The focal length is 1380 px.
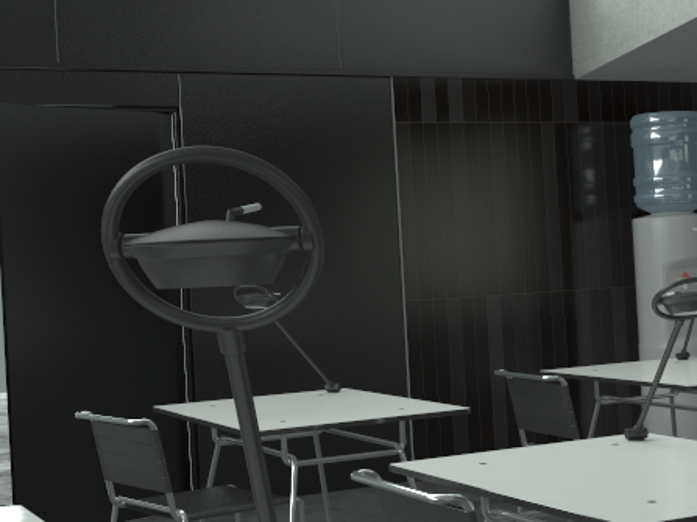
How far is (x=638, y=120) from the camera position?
7003mm

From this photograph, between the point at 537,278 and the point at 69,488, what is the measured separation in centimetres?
258

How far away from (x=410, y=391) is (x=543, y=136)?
59.2 inches

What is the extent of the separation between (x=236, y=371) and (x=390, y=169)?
579 centimetres

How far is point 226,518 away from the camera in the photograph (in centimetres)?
607

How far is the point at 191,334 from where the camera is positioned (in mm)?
6319

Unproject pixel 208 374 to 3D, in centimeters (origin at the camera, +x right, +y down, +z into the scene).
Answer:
(-63, 52, 633)

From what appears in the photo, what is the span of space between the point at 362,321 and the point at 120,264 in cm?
571

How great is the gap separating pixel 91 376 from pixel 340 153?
1.59 meters

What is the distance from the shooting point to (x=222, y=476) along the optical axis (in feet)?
20.9

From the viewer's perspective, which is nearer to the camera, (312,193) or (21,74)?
(21,74)

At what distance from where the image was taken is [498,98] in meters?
6.98

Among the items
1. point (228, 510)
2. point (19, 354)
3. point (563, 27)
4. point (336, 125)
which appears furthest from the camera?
point (563, 27)

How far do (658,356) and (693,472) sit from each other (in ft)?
14.1

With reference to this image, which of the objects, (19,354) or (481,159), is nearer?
(19,354)

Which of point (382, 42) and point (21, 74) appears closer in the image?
point (21, 74)

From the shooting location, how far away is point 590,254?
283 inches

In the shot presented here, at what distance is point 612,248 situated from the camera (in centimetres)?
725

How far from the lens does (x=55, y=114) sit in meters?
5.92

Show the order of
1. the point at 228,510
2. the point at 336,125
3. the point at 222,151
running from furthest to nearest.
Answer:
the point at 336,125 → the point at 228,510 → the point at 222,151

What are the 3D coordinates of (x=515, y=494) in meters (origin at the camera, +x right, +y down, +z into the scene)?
(0.32, 0.44, 2.61)

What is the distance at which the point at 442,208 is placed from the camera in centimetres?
683

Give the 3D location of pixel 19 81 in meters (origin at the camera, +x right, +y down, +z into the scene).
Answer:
(-1.41, -0.77, 6.00)
